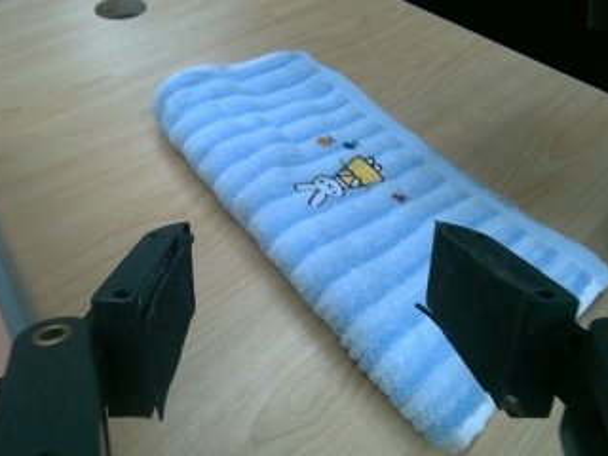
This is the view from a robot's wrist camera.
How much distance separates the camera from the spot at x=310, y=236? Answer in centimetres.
20.8 cm
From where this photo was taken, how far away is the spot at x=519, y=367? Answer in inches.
2.9 in
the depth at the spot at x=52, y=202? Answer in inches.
9.0 in
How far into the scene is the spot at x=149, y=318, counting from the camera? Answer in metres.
0.070 m
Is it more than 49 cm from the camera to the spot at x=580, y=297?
no
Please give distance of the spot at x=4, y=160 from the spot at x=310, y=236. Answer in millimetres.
203 mm
